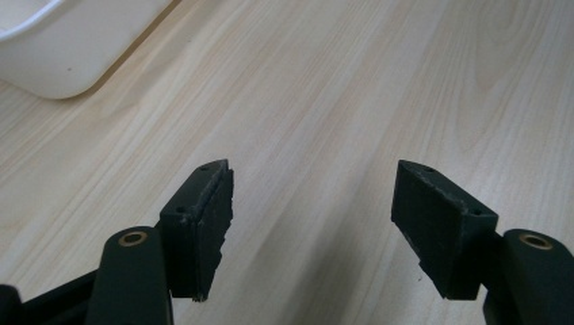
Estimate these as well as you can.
What distance separates point 544,152 from the camera? Use meters.
about 0.143 metres
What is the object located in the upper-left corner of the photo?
A white tray-like container
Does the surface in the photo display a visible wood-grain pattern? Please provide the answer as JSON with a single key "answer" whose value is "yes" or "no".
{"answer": "yes"}
How far off is point 448,310 from whoever took this picture? Use meters.
about 0.116 metres
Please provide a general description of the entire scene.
The photo shows a pale surface with a wood-grain pattern, viewed from above at an angle. Two dark gripper fingers extend into the lower part of the view, with an empty gap between them. Part of a white container with rounded corners is visible at the upper left.
What is the distance between the camera and point 543,172? Use meters.
about 0.139 metres
I need to know which of the tray near 75,41 and point 471,308 is farther from the camera.
the tray near 75,41
